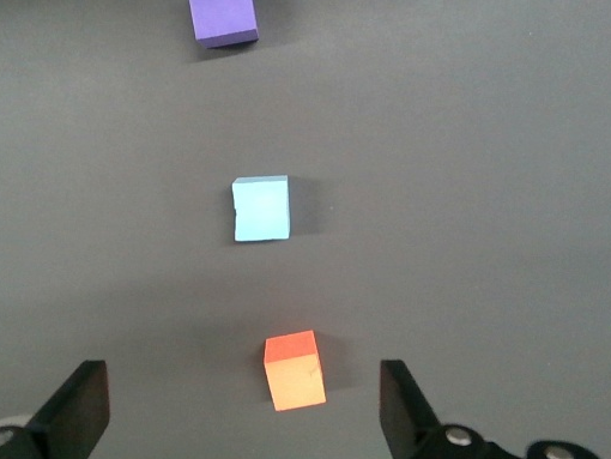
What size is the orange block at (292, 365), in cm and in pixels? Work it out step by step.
True size ~ 8.4 cm
Edges: (286, 335), (301, 407)
Size in the image = sqrt((301 - 286)**2 + (407 - 335)**2) = 74 px
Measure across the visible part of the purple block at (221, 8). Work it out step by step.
True size ~ 6.2 cm
Edges: (191, 14), (252, 3)
Size in the image = sqrt((252 - 191)**2 + (14 - 3)**2) = 62 px
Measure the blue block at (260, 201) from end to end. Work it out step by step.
True size ~ 7.1 cm
Edges: (259, 176), (263, 241)
Size in the image = sqrt((263 - 259)**2 + (241 - 176)**2) = 65 px
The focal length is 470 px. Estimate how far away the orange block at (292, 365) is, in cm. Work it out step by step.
Depth = focal length * true size / size in the image = 470 * 8.4 / 74 = 53.4 cm
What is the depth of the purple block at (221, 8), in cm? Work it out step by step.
Depth = focal length * true size / size in the image = 470 * 6.2 / 62 = 47.0 cm
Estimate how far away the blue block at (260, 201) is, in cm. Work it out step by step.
Depth = focal length * true size / size in the image = 470 * 7.1 / 65 = 51.3 cm
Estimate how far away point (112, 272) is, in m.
0.578
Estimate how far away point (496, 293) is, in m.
0.565
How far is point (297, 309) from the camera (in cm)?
57.9
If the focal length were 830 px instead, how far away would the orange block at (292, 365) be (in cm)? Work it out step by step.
Depth = focal length * true size / size in the image = 830 * 8.4 / 74 = 94.2 cm
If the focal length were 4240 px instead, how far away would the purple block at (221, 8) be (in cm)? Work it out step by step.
Depth = focal length * true size / size in the image = 4240 * 6.2 / 62 = 424.0 cm
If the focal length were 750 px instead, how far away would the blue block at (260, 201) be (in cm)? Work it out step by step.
Depth = focal length * true size / size in the image = 750 * 7.1 / 65 = 81.9 cm
